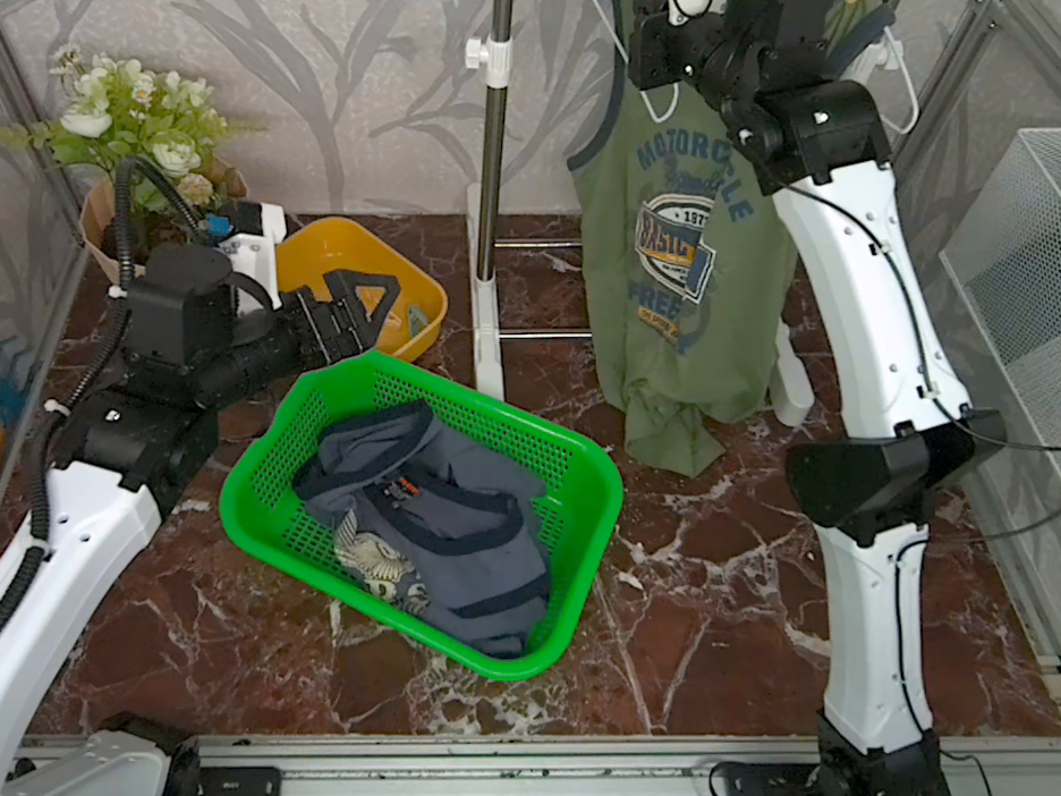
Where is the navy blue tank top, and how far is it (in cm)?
(449, 528), 81.4 cm
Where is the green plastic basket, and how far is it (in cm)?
(577, 481), 88.5 cm
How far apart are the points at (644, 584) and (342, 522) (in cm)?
32.8
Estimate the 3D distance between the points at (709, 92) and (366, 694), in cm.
64.3
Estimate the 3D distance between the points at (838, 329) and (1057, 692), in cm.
57.3
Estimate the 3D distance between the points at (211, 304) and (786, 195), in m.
0.396
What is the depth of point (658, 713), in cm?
80.7
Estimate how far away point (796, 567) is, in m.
0.901
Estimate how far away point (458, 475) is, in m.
0.885
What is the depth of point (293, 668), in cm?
83.6
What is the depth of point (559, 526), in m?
0.927
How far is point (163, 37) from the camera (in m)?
1.042
